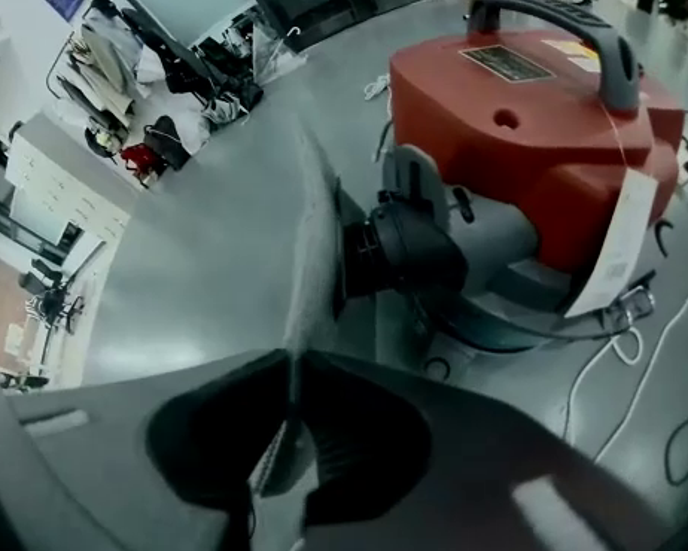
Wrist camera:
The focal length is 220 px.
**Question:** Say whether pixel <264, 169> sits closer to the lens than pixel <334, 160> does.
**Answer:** no

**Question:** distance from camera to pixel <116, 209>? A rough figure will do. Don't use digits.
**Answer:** one hundred sixty-five centimetres

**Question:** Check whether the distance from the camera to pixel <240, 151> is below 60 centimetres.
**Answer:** no

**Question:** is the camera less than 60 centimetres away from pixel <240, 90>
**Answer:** no

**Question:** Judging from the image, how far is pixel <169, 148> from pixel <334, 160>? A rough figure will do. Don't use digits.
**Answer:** one hundred fifty-five centimetres

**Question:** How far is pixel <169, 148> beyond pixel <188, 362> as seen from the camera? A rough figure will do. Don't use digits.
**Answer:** fifty-nine centimetres

